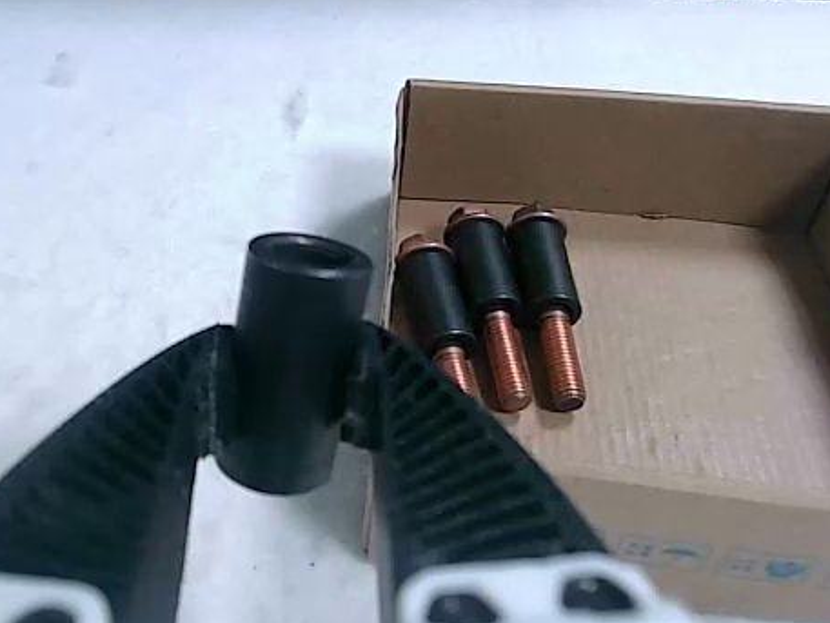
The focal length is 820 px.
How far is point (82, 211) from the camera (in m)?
0.301
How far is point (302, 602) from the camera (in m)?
0.198
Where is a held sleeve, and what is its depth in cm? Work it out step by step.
Pixel: (304, 287)
Opposite edges: (255, 488), (321, 237)
Span in the image = sqrt((321 - 255)**2 + (488 - 237)**2) = 260 px
Actual span ~ 4.2 cm
Distance = focal length * actual span / span in the image = 820 * 4.2 / 260 = 13.2 cm
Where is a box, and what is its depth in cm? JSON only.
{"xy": [625, 142], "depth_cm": 27.8}
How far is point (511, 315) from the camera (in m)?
0.248
